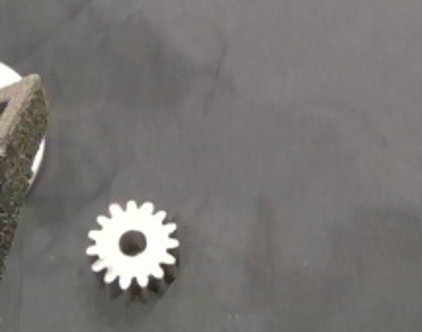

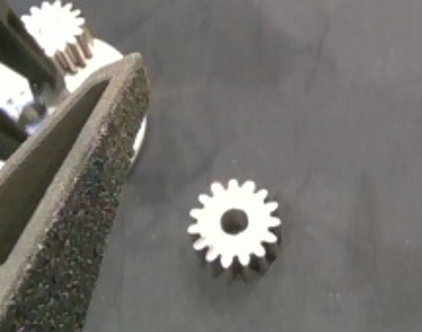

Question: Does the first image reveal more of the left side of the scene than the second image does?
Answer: no

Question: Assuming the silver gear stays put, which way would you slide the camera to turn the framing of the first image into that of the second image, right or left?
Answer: left

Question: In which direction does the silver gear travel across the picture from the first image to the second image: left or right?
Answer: right

